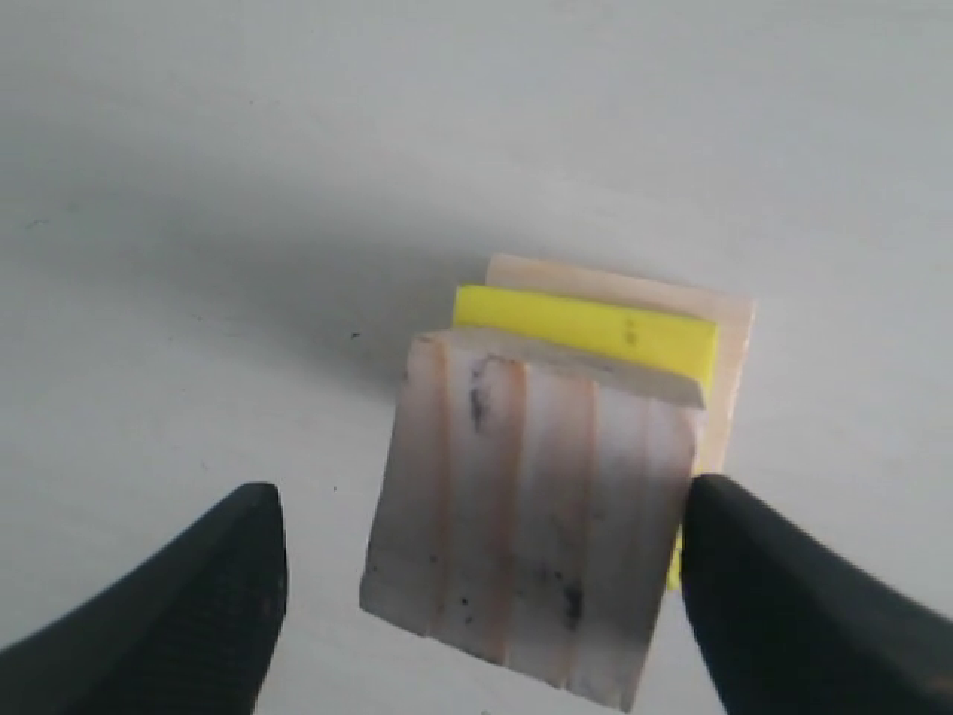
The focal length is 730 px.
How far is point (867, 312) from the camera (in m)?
0.278
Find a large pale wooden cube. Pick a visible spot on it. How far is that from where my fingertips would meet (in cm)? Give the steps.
Where the fingertips would meet: at (483, 534), depth ≈ 12.0 cm
Large pale wooden cube: at (533, 490), depth ≈ 11.5 cm
Ahead = object depth - fingertip depth = 11.5 - 12.0 = -0.5 cm
Right of the fingertips ≈ 0.8 cm
Down from the fingertips ≈ -0.8 cm
Distance = sqrt(ahead^2 + right^2 + down^2) = sqrt((-0.5)^2 + 0.8^2 + (-0.8)^2) = 1.2 cm
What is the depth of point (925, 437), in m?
0.275
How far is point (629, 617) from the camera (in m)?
0.111
